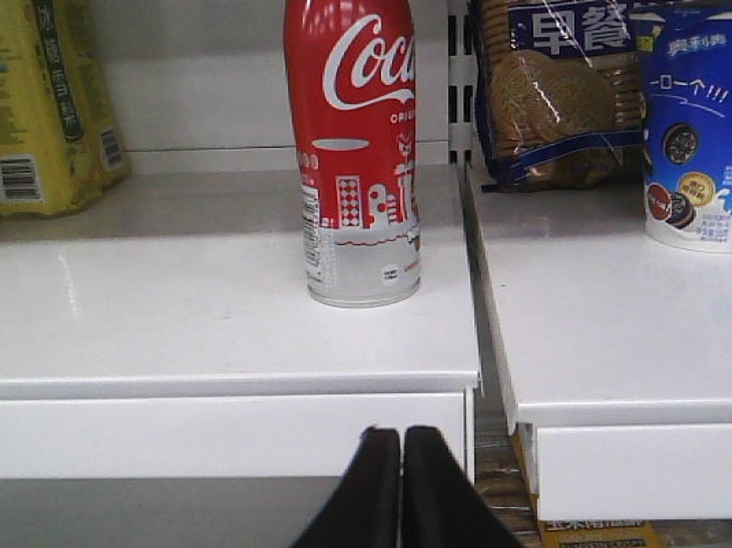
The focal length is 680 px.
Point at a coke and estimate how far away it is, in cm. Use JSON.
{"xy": [350, 48], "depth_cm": 24.6}
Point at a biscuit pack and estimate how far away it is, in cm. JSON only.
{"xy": [559, 78], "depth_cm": 41.4}
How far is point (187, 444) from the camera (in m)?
0.254
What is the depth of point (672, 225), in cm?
33.4
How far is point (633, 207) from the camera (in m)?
0.395
